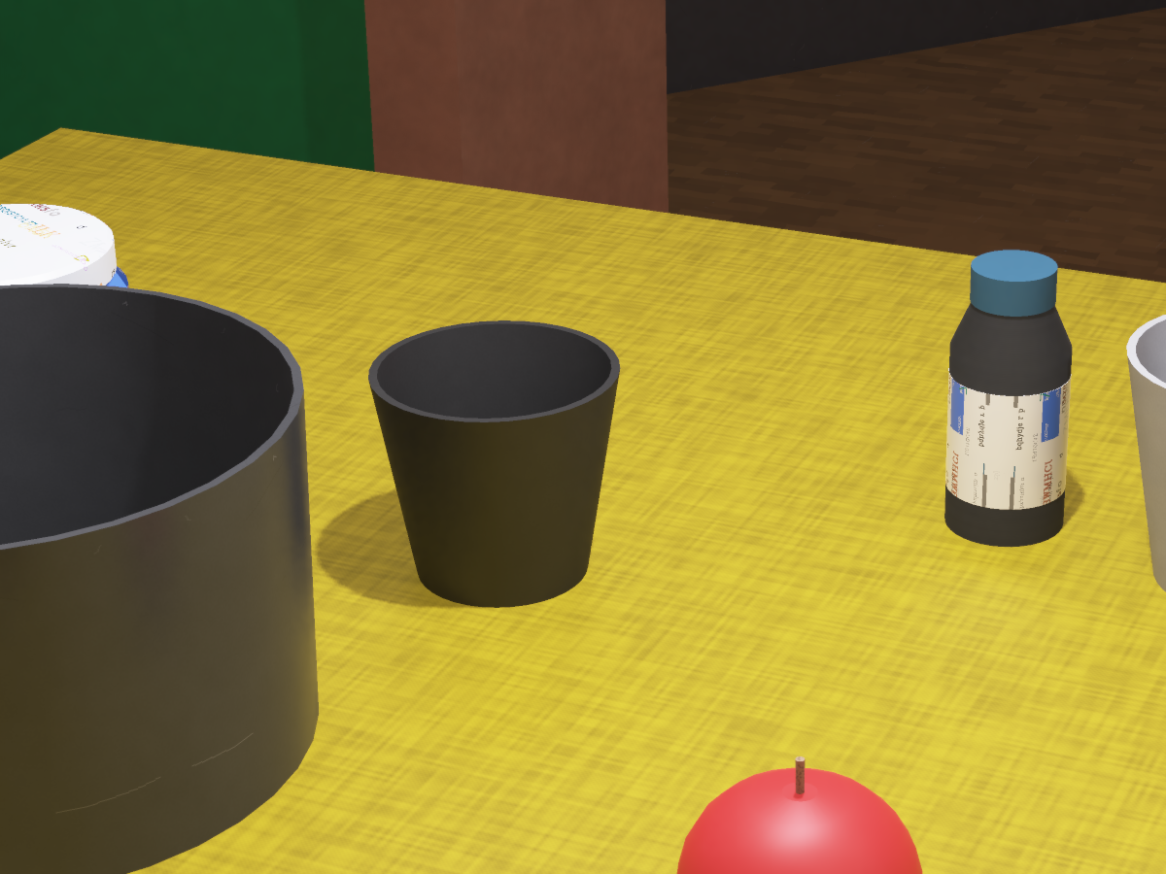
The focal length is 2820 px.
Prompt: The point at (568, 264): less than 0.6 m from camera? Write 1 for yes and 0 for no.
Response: 0

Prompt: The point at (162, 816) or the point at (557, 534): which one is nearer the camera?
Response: Going with the point at (162, 816).

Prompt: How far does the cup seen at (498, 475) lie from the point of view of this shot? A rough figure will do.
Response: Roughly 0.95 m.

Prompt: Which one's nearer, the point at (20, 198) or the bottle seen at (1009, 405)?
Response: Closer: the bottle seen at (1009, 405)

